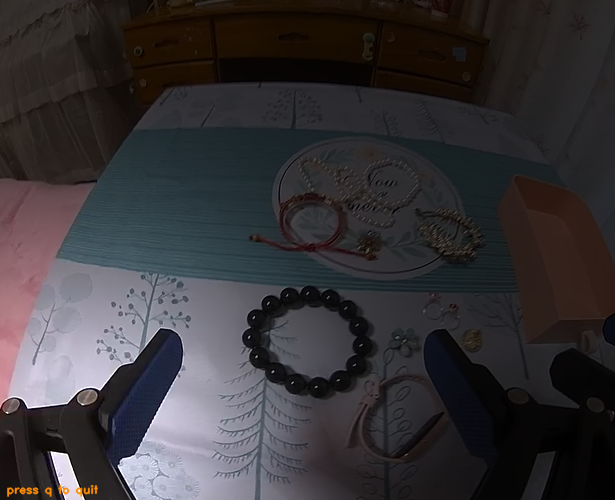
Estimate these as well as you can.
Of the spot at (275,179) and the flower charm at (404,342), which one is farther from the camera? The spot at (275,179).
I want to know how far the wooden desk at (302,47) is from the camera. 80.9 cm.
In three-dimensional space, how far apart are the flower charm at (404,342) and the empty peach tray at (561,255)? 23.9 cm.
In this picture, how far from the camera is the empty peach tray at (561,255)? 27.8 cm.
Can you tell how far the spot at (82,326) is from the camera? 22.0 cm.
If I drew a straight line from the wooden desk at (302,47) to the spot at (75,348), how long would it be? 94.5 cm.
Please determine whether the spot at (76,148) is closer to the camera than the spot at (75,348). No.
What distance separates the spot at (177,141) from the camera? 37.6 cm.
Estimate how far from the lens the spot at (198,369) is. 21.1 cm.
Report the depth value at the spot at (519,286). 25.5 cm.
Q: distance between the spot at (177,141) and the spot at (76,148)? 108.5 cm.
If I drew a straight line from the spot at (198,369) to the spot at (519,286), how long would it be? 29.7 cm.
